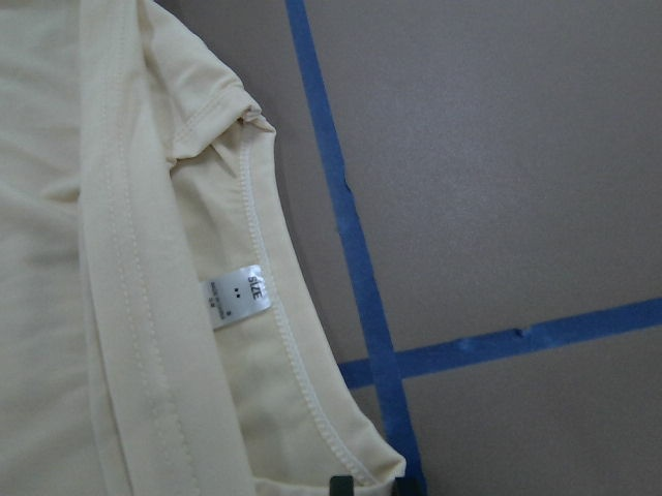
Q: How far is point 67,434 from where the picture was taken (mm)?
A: ~170 millimetres.
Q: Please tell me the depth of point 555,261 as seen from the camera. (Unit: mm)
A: ~191 millimetres.
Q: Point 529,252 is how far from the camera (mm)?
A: ~193 millimetres.
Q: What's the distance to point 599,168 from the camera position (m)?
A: ~0.207 metres.
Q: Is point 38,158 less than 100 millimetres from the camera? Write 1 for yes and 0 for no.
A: 0
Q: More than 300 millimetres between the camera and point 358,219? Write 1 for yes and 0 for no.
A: 0
